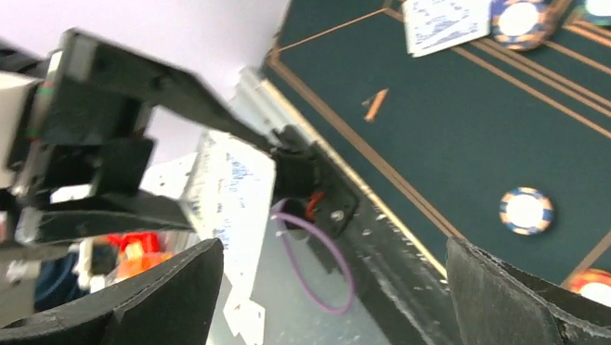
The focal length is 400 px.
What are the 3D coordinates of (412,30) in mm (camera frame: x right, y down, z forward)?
(122, -161, 458)

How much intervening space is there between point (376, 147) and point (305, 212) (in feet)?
0.506

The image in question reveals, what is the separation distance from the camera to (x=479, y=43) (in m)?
0.391

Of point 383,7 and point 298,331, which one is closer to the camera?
point 383,7

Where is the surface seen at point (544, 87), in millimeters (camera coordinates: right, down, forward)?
(208, -74, 338)

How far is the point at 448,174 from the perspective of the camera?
412 millimetres

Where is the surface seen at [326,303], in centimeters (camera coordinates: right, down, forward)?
(2.9, 18.2, 54.9)

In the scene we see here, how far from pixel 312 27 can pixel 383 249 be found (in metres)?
0.346

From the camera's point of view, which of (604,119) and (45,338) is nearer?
(45,338)

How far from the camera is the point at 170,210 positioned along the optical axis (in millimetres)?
282

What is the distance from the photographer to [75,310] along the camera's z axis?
3.25 inches

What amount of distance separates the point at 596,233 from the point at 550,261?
0.044 metres

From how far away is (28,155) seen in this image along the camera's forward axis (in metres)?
0.227

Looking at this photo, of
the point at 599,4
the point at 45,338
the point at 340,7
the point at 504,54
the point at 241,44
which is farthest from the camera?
the point at 241,44

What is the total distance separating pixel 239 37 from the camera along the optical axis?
0.727 m

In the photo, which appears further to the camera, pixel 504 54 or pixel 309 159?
pixel 309 159

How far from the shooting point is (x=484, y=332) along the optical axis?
105 millimetres

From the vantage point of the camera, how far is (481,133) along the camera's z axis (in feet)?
1.257

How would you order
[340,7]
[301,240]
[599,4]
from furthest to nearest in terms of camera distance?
[301,240] → [340,7] → [599,4]

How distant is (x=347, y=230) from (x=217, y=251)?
397 millimetres

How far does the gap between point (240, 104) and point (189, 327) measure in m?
0.689

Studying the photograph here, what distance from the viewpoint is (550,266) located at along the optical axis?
32.4 centimetres

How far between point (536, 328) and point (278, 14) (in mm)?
721
